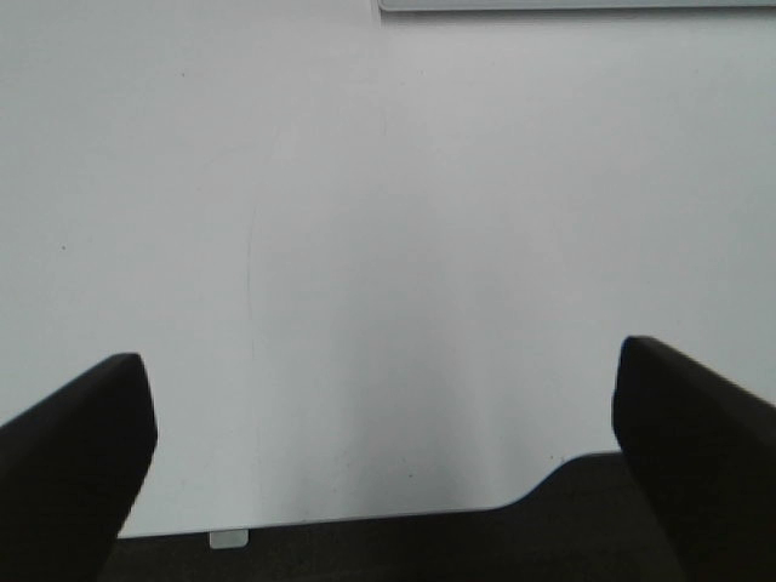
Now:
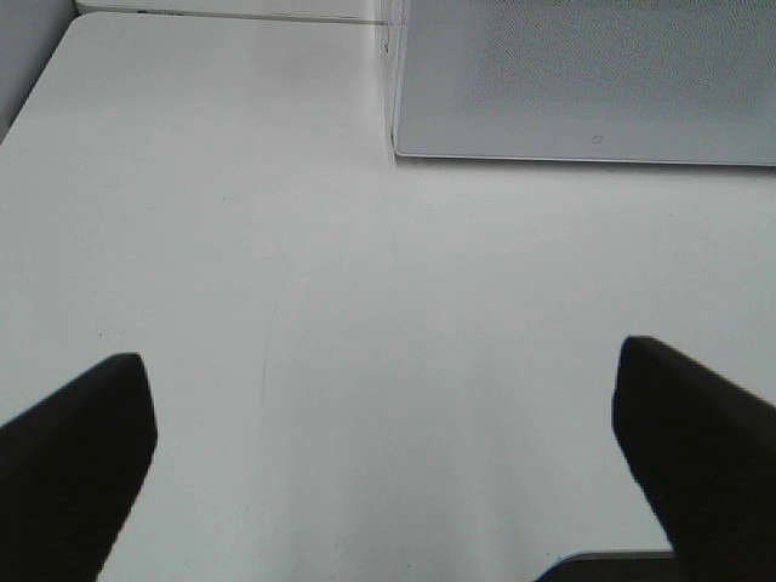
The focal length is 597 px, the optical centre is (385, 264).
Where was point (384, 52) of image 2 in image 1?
out of view
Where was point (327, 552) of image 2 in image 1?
[328, 467]
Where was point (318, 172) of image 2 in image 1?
[290, 36]
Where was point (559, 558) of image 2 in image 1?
[563, 460]
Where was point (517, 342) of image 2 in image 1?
[521, 234]
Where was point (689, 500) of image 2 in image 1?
on the gripper
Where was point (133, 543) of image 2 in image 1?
hidden
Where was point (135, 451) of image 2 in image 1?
on the gripper
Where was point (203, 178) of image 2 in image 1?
[154, 50]
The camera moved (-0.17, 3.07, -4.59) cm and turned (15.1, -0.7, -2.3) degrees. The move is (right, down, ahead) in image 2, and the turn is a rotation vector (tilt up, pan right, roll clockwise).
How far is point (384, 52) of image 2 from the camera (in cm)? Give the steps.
In image 1: out of view, so can't triangulate
Estimated depth ≈ 64.9 cm
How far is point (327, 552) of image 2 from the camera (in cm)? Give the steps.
In image 1: (328, 467)
Lens distortion: small
With the camera's turn undone = (328, 467) rotated by (-15.1, 0.7, 2.3) degrees = (315, 662)
Disparity in y = 662 − 552 = 110 px
Pixels from centre = 662 − 264 = 398 px
Depth = (focal length × move down − pixels from centre × move ahead) ÷ disparity = (597 × 3.07 − 398 × (-4.59)) ÷ 110 = (1832.79 − (-1826.82)) ÷ 110 = 3659.61 ÷ 110 = 33.3 cm
